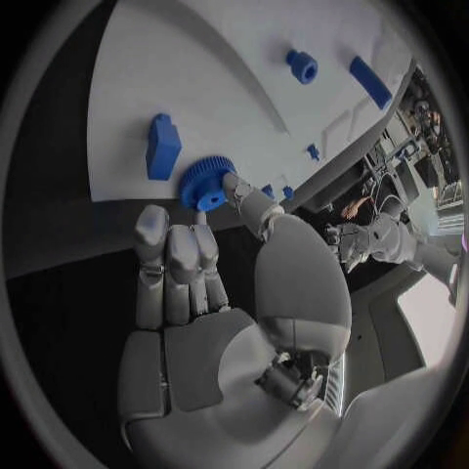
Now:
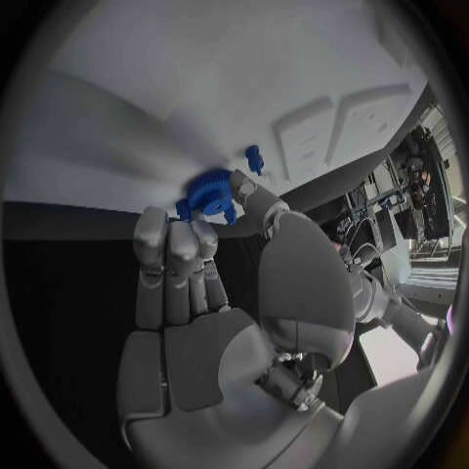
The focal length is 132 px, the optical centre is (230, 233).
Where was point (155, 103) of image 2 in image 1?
[285, 130]
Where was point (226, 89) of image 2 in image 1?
[310, 122]
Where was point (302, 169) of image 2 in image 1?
[333, 150]
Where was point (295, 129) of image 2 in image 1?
[333, 131]
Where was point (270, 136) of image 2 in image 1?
[320, 137]
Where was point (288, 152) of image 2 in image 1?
[328, 143]
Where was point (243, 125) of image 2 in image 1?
[310, 135]
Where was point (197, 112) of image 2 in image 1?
[296, 133]
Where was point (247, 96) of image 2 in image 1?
[316, 123]
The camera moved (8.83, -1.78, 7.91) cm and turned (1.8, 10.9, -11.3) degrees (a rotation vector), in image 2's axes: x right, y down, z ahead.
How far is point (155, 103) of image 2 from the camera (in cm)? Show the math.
In image 1: (285, 130)
Lens distortion: too large to triangulate
Depth ≈ 4.8 cm
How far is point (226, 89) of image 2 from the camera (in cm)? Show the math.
In image 1: (310, 122)
Lens distortion: too large to triangulate
Depth ≈ 5.5 cm
